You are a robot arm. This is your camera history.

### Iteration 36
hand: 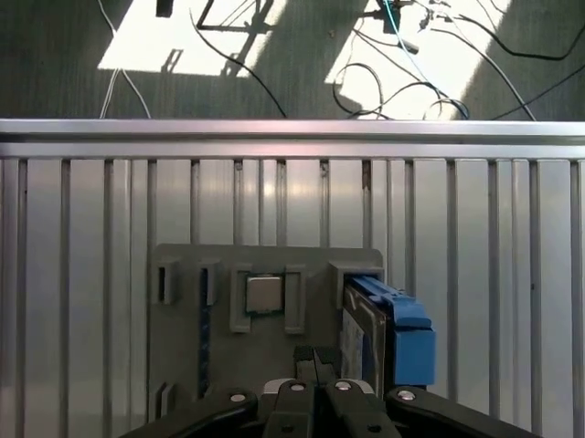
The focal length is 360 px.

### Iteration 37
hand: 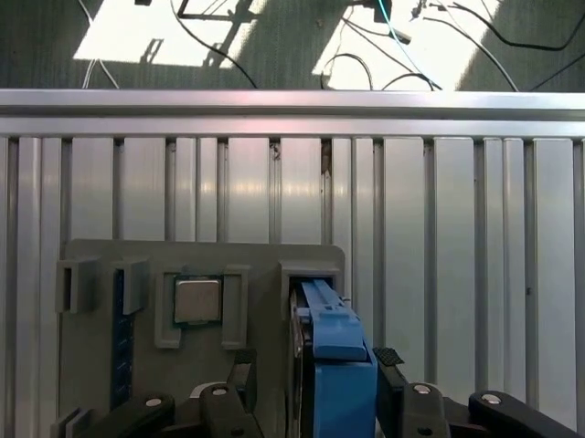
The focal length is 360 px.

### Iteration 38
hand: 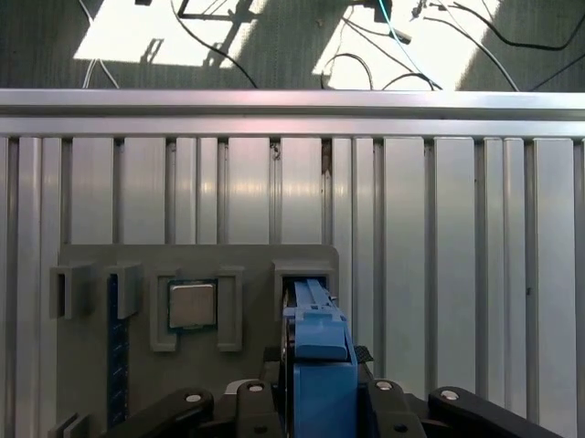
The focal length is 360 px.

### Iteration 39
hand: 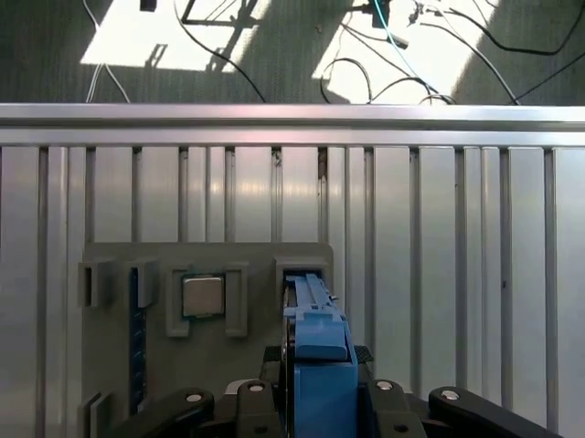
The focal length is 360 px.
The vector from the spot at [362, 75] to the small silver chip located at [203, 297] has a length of 107 cm.
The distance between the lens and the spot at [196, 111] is 31 cm.
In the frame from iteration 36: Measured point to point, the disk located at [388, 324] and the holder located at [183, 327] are 21 cm apart.
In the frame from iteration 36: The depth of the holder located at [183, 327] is 32 cm.
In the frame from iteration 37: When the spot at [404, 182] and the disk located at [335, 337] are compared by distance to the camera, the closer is the disk located at [335, 337].
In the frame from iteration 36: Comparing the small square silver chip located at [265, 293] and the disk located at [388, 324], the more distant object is the small square silver chip.
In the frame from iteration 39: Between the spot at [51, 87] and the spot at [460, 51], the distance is 134 cm.
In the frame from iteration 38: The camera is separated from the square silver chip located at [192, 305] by 26 cm.
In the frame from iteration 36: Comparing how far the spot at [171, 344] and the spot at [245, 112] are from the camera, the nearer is the spot at [171, 344].
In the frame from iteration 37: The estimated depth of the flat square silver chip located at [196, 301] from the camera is 26 cm.
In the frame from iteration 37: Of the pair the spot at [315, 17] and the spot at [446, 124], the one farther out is the spot at [315, 17].
